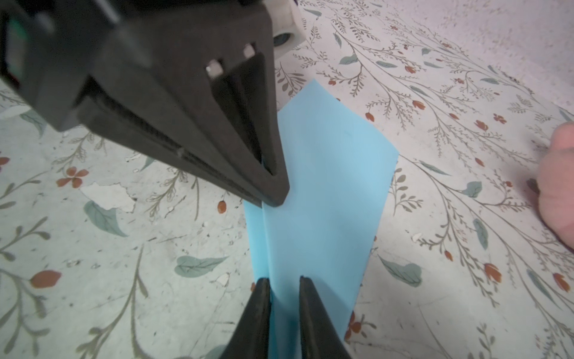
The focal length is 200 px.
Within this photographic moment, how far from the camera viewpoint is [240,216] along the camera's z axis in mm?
126

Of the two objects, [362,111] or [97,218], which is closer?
[97,218]

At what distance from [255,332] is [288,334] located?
0.04 m

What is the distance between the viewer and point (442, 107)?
23.4 cm

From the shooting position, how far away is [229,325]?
9.7 cm

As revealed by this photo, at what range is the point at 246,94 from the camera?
0.09 meters

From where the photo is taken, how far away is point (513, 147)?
0.701 feet

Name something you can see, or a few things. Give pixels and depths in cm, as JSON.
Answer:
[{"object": "light-blue paper", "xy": [326, 186], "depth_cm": 13.9}]

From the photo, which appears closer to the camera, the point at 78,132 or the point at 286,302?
the point at 286,302

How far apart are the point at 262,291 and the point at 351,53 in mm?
285

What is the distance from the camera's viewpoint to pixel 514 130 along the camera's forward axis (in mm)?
232

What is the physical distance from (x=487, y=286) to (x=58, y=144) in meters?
0.29

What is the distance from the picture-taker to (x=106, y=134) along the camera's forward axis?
0.06 m

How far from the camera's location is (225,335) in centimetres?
9.4

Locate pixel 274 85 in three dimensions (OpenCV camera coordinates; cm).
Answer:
(-0.5, -3.7, 9.0)

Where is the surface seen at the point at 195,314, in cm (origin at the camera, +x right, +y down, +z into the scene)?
(-4.4, 6.3, 9.7)

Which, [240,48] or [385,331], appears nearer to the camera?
[240,48]
